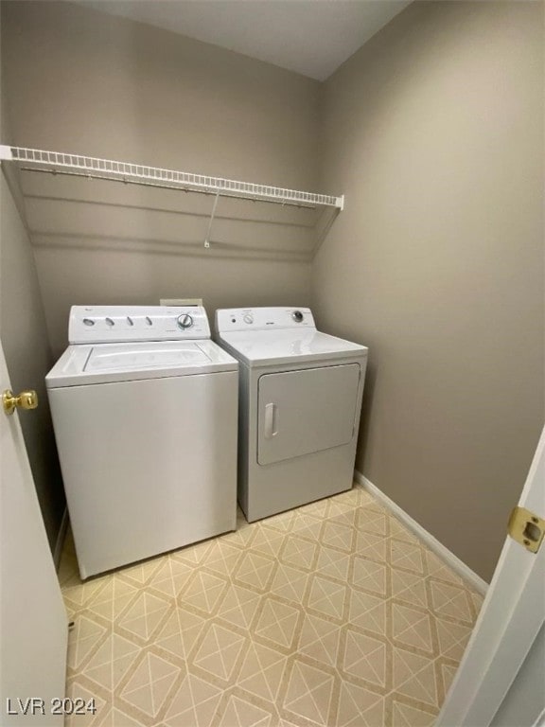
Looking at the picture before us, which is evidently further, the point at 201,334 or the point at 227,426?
the point at 201,334

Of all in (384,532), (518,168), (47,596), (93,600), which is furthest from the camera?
(384,532)

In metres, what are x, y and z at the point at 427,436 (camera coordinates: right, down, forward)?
(0.76, 0.36, 1.53)

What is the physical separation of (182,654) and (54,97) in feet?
8.06

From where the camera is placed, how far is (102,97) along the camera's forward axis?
5.10 ft

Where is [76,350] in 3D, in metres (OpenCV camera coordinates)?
(-0.93, -0.06, 1.46)

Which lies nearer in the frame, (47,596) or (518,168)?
(47,596)

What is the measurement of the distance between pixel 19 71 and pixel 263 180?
4.11ft

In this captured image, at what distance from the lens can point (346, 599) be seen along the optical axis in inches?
51.8

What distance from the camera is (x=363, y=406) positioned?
6.27ft

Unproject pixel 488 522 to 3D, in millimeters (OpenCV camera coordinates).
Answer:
(905, 663, 1292)

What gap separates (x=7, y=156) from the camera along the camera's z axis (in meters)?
1.18

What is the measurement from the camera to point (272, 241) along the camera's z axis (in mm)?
2137

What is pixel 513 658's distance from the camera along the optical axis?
0.53 metres

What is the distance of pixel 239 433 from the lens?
1616 millimetres

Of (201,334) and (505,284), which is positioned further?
(201,334)

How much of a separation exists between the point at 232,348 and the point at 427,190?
3.86 ft

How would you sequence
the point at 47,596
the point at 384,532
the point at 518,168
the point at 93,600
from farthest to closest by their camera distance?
the point at 384,532 → the point at 93,600 → the point at 518,168 → the point at 47,596

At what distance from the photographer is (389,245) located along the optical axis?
1627mm

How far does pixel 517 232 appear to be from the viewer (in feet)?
3.62

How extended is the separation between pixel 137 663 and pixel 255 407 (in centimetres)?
101

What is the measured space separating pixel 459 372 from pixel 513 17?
1.25m

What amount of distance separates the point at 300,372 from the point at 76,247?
4.51 ft
